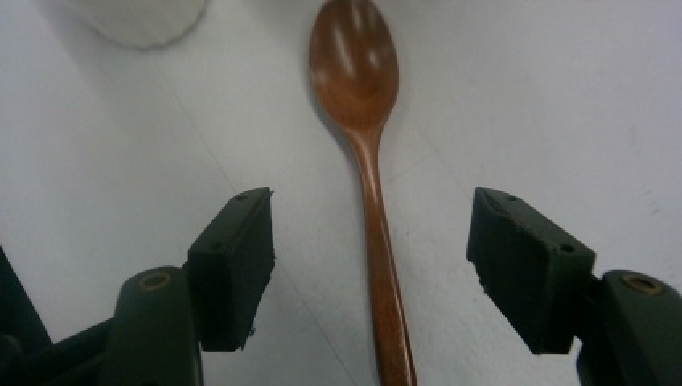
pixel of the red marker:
Can't see any red marker
Euclidean distance the spot at (x=168, y=147) to the spot at (x=399, y=316) (mm):
137
brown wooden spoon in view:
Yes
